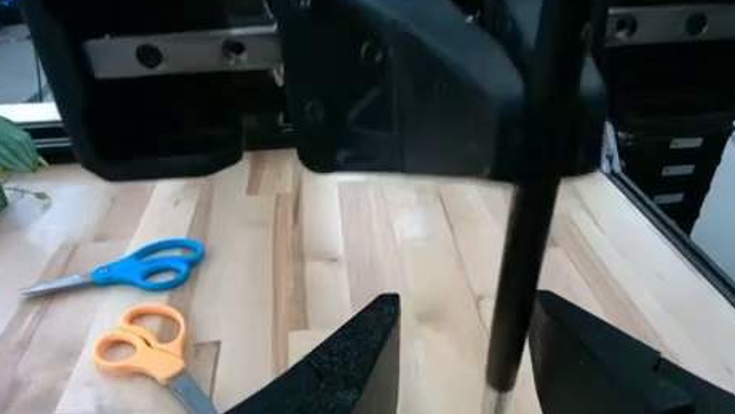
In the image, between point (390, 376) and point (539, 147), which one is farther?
point (390, 376)

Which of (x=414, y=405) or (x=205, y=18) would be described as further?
(x=414, y=405)

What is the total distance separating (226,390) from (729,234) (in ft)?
6.56

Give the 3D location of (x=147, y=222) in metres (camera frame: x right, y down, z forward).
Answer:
(-0.189, 0.014, 0.469)

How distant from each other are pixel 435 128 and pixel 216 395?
282 mm

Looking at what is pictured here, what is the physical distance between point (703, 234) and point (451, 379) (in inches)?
73.05

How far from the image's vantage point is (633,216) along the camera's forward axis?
0.45 meters

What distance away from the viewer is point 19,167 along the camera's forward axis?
476 millimetres

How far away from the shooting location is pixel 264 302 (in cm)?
37.7

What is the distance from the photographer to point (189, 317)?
0.37m

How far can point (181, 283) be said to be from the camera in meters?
0.40

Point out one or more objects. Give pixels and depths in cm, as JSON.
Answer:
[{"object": "thin dark brush", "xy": [531, 192], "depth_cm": 6.8}]

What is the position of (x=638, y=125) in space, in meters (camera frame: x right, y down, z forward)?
(0.079, -0.024, 0.143)

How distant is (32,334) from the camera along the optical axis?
0.36 meters

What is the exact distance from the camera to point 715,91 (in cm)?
14.2

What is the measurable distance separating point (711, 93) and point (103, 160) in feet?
0.55

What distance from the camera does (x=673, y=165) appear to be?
0.63 m

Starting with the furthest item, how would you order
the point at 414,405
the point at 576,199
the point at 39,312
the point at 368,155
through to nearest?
the point at 576,199 > the point at 39,312 > the point at 414,405 > the point at 368,155
